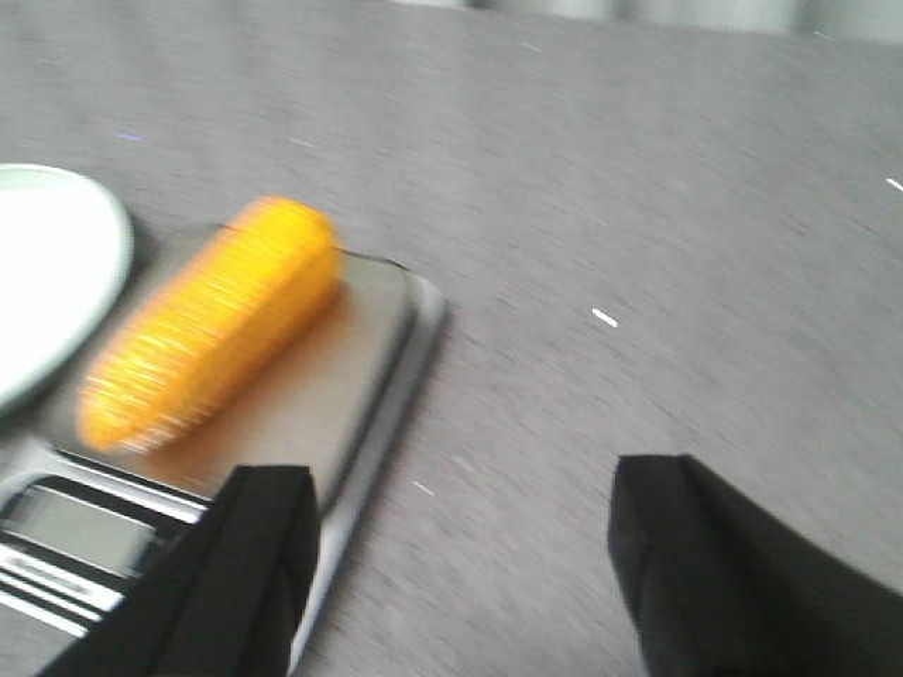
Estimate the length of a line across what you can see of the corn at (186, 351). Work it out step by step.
True size ~ 13.6 cm
Endpoints: (87, 443), (328, 220)
Apparent size = sqrt((328 - 87)**2 + (443 - 220)**2) = 328 px
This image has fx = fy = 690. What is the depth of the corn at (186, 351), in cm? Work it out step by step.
Depth = focal length * true size / apparent size = 690 * 13.6 / 328 = 28.6 cm
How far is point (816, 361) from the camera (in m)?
0.345
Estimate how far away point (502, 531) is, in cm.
29.9
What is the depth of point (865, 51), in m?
0.517
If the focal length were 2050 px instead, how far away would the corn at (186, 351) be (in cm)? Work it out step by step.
Depth = focal length * true size / apparent size = 2050 * 13.6 / 328 = 85.0 cm
